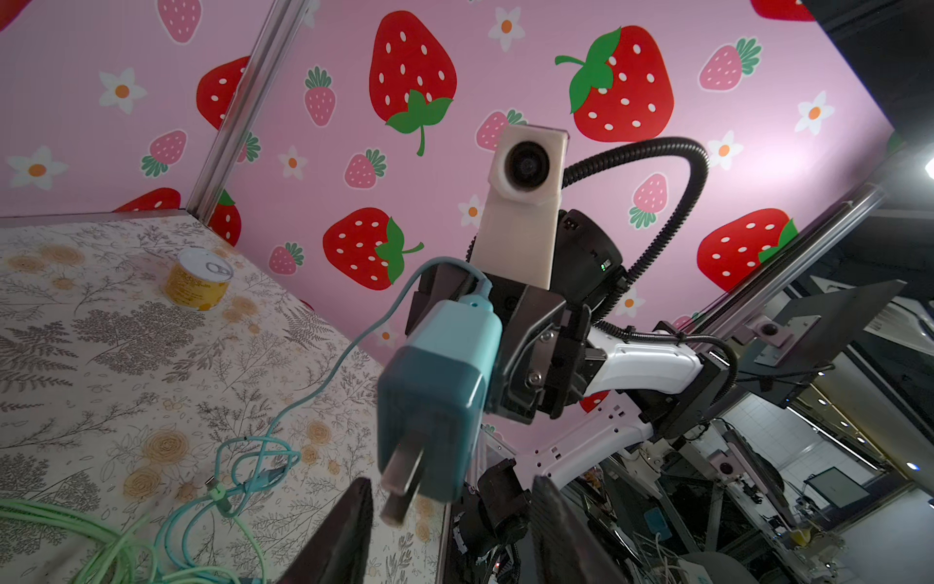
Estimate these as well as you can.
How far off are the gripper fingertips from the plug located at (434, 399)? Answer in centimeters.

3.3

